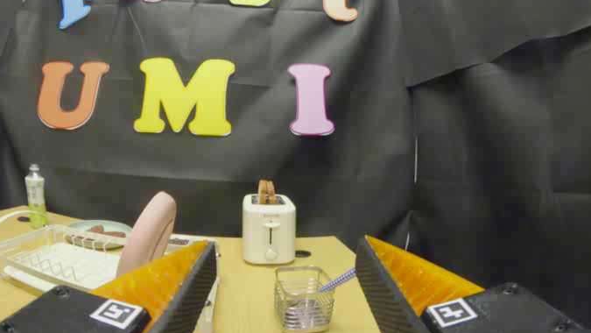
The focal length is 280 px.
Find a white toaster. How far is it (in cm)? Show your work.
Position in the image: (266, 219)
Endpoints: (242, 229), (295, 229)
Size in pixels = 295 − 242 = 53 px
True size ≈ 11.8 cm
Distance = focal length × true size / size in pixels = 280 × 11.8 / 53 = 62.3 cm
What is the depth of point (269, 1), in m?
1.07
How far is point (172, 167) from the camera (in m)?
0.89
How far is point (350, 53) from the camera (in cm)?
105.9
